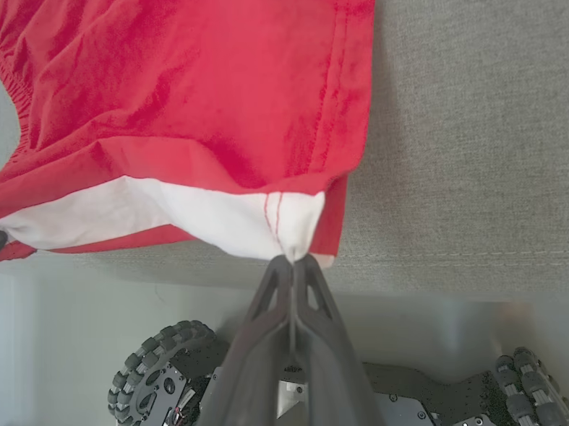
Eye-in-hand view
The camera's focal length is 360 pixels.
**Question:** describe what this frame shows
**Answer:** Gripper jaws are at the white-trimmed edge of a red garment on grey fabric, with a wheeled robot base on the pale floor below.

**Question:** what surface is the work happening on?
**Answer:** a grey fabric-covered surface

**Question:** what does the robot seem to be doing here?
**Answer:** It seems to be handling a piece of clothing, maybe to fold or straighten it.

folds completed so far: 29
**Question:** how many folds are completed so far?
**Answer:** 29 folds have been completed so far.

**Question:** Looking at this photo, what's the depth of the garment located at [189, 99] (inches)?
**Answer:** 8.7

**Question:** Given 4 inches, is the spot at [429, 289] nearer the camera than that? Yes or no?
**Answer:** no

